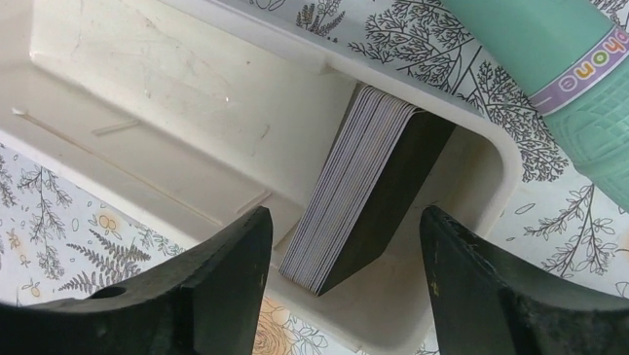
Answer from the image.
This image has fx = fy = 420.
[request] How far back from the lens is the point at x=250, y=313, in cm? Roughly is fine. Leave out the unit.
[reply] 12
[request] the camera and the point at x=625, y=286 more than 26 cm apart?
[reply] nope
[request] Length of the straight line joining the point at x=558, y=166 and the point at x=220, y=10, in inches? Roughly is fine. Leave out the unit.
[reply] 6
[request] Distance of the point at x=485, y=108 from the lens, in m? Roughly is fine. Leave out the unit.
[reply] 0.17
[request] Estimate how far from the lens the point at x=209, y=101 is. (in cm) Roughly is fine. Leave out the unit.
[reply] 21
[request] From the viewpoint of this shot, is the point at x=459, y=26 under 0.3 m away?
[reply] yep
